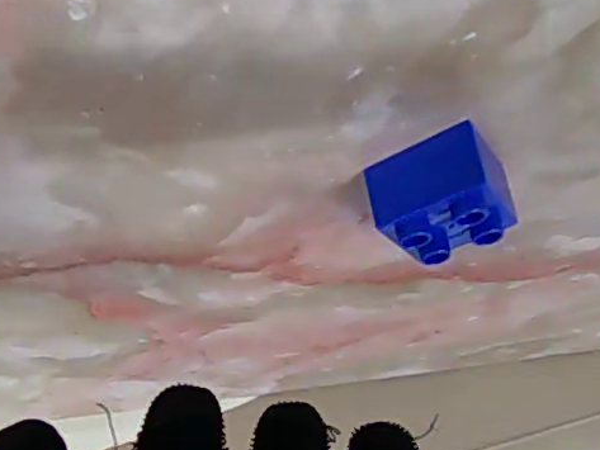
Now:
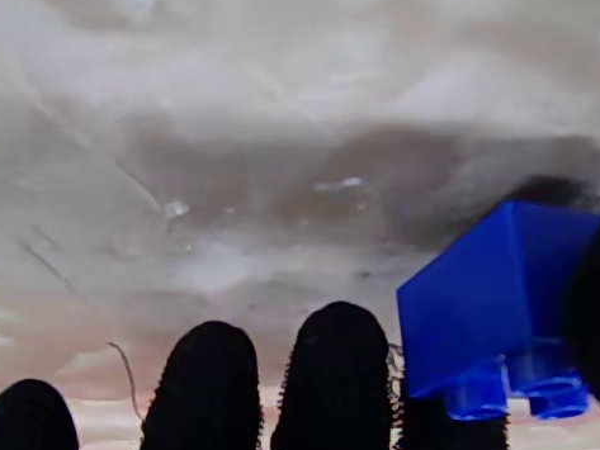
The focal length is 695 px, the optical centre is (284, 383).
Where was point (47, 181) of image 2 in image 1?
[278, 53]
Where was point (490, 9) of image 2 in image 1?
out of view
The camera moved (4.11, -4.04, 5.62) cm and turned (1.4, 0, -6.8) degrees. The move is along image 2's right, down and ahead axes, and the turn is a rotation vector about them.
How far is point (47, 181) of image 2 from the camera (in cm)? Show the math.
Match in image 1: (278, 53)
Lens distortion: small
Corrected for the turn = (278, 53) rotated by (-1.4, 0, 6.8) degrees = (316, 75)
Disparity in x = 316 − 47 = 269 px
Pixels from centre = 316 − 284 = 32 px
Depth = (focal length × move right − pixels from centre × move ahead) / disparity = (695 × 4.11 − 32 × 5.62) / 269 = (2856.45 − 179.84) / 269 = 2676.61 / 269 = 10.0 cm
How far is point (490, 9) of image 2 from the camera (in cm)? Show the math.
Match in image 1: out of view, so can't triangulate
Depth by eye ≈ 7.5 cm
